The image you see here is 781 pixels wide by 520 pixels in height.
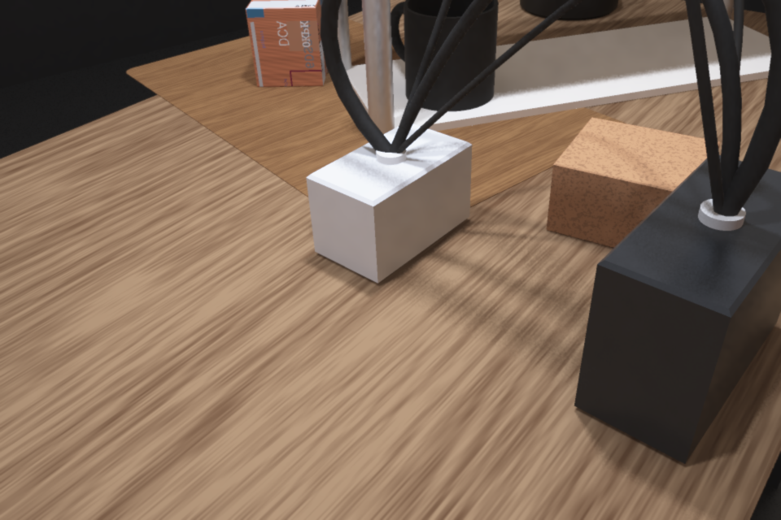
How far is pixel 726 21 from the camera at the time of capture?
0.942ft

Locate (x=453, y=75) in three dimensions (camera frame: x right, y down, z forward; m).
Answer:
(0.052, -0.153, 0.602)

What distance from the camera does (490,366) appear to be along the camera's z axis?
381mm

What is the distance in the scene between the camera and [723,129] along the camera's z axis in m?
0.303

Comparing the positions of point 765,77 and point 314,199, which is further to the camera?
point 765,77

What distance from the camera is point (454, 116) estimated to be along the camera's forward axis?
61.3cm

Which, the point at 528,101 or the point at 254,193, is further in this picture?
the point at 528,101

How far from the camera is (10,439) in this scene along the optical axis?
35.3cm

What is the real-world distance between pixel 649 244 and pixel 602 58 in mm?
454

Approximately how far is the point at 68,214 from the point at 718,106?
536 mm

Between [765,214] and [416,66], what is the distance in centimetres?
35.2

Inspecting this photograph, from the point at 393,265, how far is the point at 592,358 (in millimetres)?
151

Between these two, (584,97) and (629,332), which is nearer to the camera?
(629,332)

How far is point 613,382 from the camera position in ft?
1.079

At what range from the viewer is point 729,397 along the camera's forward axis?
1.173 ft

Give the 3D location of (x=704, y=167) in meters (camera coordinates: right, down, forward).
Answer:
(0.157, -0.046, 0.362)

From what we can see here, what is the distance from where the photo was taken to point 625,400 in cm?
32.9
